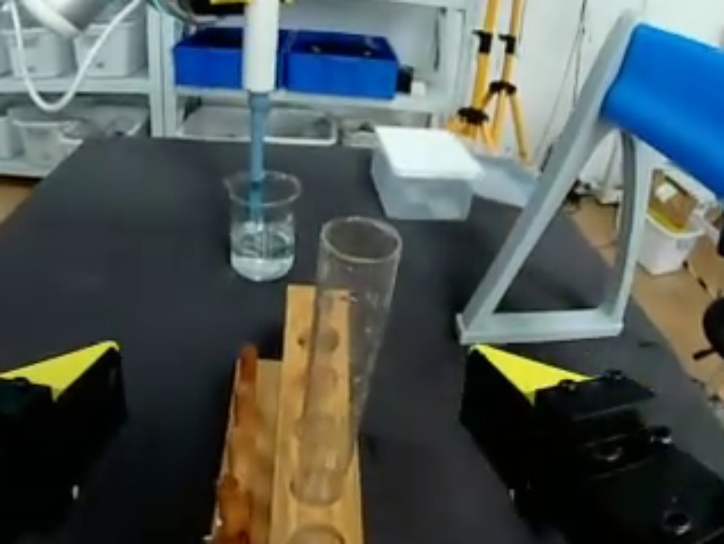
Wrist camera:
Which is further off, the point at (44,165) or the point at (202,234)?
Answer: The point at (44,165).
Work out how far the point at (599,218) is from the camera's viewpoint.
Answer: 2345 mm.
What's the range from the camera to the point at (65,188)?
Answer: 507 mm.
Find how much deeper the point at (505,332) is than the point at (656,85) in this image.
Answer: 163 mm.
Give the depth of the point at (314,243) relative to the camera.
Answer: 491 mm.
